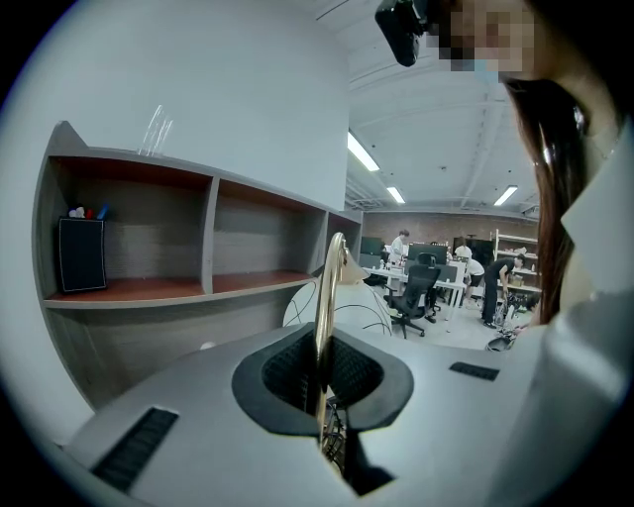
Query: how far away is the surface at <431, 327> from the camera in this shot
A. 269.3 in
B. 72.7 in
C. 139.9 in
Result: B
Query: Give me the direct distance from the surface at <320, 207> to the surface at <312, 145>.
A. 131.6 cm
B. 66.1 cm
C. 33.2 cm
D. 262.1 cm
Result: C
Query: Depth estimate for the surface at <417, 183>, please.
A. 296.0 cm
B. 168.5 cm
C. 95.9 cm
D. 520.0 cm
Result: A
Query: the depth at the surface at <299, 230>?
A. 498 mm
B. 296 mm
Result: A
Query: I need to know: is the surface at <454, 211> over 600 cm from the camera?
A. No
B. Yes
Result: A
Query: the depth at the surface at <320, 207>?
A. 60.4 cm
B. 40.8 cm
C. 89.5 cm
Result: B
